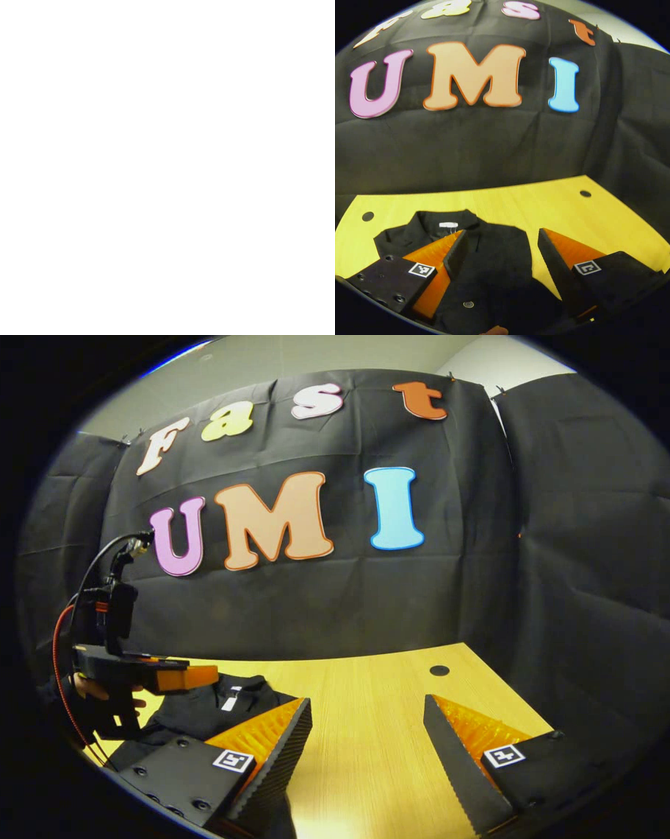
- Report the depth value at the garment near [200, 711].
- around 0.462m
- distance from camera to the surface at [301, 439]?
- around 0.682m
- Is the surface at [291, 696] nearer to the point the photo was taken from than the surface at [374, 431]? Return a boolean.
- true
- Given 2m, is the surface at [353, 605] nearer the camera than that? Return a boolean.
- true
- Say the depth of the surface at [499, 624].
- around 0.741m
